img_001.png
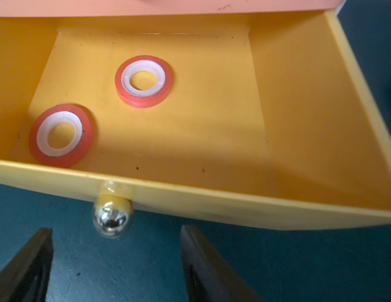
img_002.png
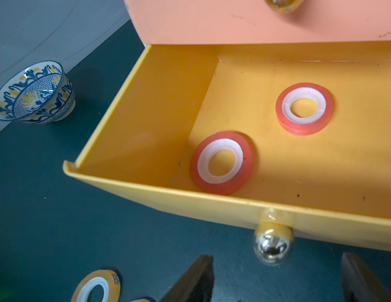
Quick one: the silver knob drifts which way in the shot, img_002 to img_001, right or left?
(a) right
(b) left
(b)
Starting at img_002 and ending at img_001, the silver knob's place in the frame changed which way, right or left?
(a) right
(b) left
(b)
